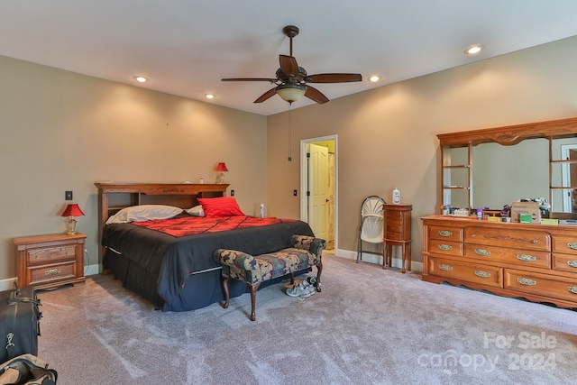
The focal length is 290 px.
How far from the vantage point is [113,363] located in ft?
6.31

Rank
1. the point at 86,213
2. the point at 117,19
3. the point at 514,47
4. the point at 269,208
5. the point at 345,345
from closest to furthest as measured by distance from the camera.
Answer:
the point at 345,345
the point at 117,19
the point at 514,47
the point at 86,213
the point at 269,208

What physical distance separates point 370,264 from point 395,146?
184cm

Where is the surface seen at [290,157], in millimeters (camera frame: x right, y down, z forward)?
(45, -700, 5730)

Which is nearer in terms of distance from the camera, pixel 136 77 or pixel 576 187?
pixel 576 187

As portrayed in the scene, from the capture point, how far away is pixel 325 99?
341 centimetres

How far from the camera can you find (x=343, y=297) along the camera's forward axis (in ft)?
10.0

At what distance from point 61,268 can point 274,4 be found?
145 inches

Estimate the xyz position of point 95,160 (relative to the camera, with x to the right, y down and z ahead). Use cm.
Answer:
(-271, -44, 404)

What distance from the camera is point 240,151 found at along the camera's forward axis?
5793 mm

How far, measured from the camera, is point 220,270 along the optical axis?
292 cm

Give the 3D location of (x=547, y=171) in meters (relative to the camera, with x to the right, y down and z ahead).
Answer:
(2.89, -0.23, 3.21)

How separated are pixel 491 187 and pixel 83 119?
5.41 metres

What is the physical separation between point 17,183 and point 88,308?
75.6 inches

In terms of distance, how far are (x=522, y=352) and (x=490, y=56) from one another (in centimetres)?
319

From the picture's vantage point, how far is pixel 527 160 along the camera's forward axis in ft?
11.0

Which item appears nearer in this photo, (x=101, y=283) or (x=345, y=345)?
(x=345, y=345)

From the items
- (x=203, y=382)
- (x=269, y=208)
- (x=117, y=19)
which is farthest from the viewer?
(x=269, y=208)

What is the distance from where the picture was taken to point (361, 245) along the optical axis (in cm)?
466

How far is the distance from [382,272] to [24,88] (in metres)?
5.13

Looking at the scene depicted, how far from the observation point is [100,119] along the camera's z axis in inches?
160

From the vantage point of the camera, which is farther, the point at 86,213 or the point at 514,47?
the point at 86,213

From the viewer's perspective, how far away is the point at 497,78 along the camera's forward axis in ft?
11.3
